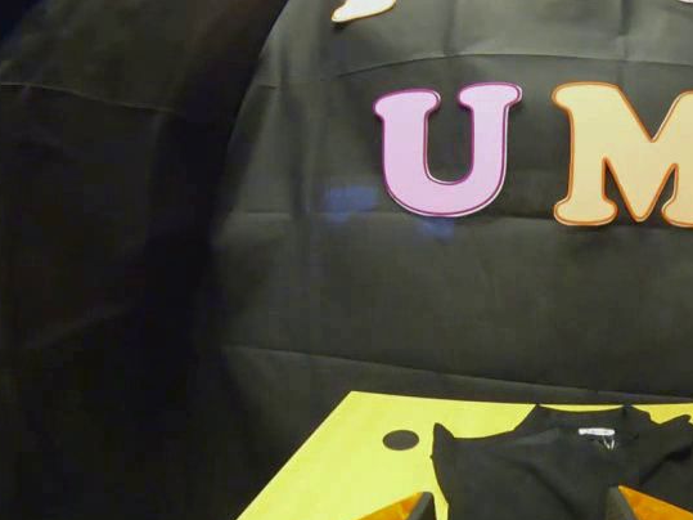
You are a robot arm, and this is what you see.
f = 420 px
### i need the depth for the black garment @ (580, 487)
about 32.4 cm

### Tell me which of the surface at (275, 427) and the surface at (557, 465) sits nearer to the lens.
the surface at (557, 465)

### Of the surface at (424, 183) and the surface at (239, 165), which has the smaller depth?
the surface at (424, 183)

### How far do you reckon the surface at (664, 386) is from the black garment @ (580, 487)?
about 42.1 cm

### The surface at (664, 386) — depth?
about 55.7 cm

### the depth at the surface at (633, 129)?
about 56.1 cm

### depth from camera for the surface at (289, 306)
about 93.8 cm

